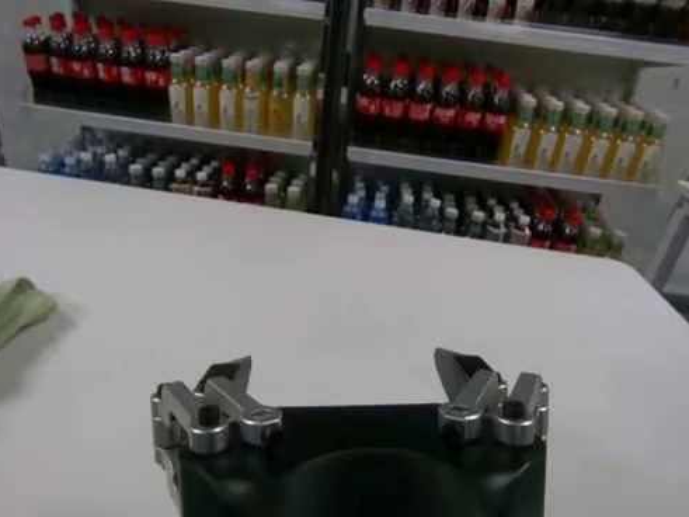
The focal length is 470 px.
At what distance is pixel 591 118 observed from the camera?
1287 mm

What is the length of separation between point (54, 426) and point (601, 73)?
5.737ft

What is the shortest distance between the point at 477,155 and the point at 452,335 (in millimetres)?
1000

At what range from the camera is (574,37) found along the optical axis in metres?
1.173

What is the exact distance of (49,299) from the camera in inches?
16.58

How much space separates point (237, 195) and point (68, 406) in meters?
1.144

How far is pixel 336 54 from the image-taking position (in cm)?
115.8

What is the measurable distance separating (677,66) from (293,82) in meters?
1.075

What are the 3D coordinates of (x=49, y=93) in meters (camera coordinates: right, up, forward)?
(-0.880, 0.491, 1.363)

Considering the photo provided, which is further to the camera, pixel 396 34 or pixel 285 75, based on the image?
pixel 396 34

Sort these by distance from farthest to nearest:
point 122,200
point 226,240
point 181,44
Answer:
point 181,44
point 122,200
point 226,240

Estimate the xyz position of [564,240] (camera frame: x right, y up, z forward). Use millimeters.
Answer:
(655, 52, 1395)

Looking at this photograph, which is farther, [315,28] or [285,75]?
[315,28]

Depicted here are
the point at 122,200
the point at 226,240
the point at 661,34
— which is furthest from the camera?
the point at 661,34

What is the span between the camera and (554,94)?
4.506 feet

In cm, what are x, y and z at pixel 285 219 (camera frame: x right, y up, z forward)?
(-8.3, 5.4, 65.0)

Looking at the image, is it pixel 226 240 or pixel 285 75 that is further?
pixel 285 75

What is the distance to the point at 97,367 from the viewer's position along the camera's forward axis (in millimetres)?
364

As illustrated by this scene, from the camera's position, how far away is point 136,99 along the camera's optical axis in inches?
53.30

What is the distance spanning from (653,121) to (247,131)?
111.9 cm

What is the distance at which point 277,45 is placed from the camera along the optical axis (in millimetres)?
1526

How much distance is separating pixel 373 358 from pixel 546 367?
164mm

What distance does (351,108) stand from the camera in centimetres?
129.4
